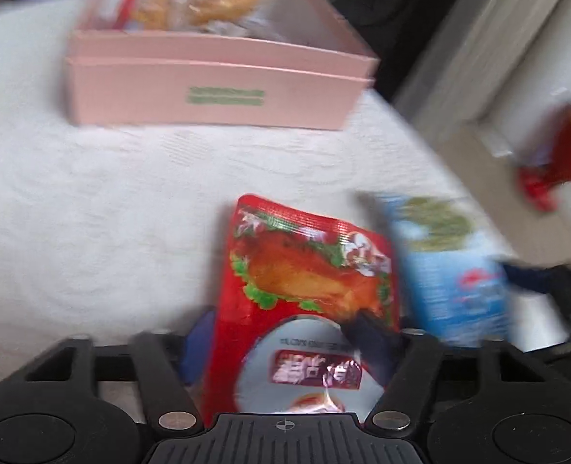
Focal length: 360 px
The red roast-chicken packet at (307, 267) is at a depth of 16.4 cm.
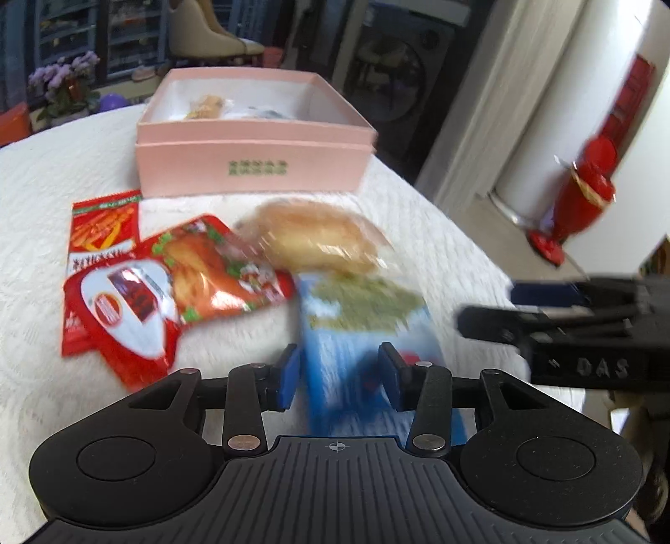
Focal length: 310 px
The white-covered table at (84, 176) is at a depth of 22.0 cm.
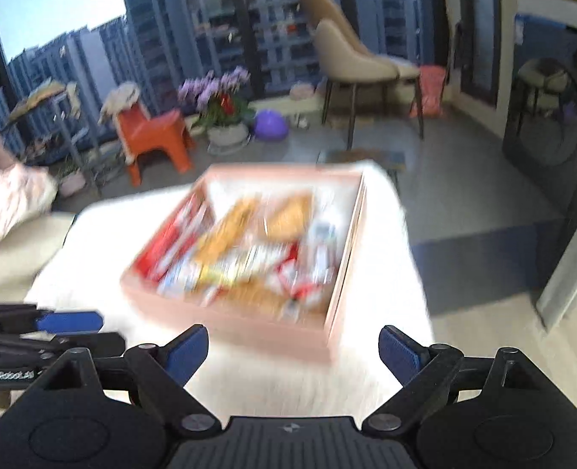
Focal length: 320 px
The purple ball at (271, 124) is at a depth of 181.7 cm.
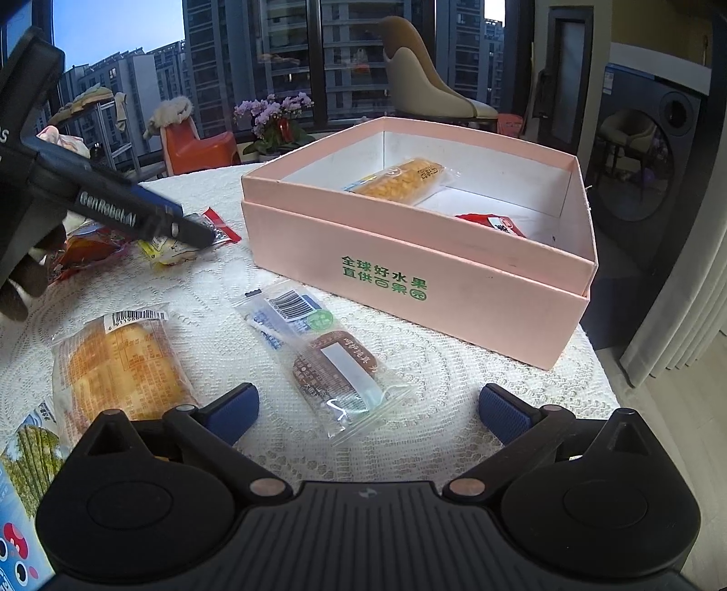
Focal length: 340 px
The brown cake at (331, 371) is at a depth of 15.6 cm.
